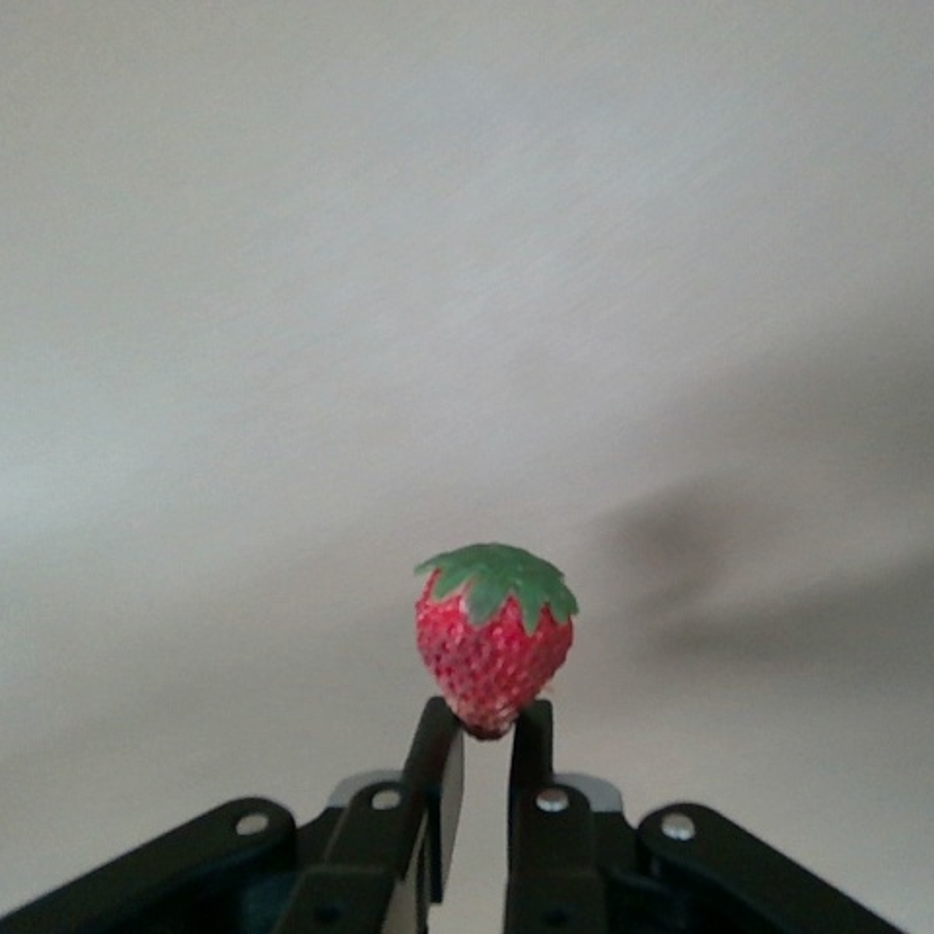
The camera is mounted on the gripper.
Measure the width of the strawberry located at (495, 608) from the image. Answer in inches.
1 inch
Tell me the distance from the viewpoint to the strawberry located at (495, 608).
(1) 3 inches
(2) 8 inches
(3) 2 inches
(4) 5 inches
(4)
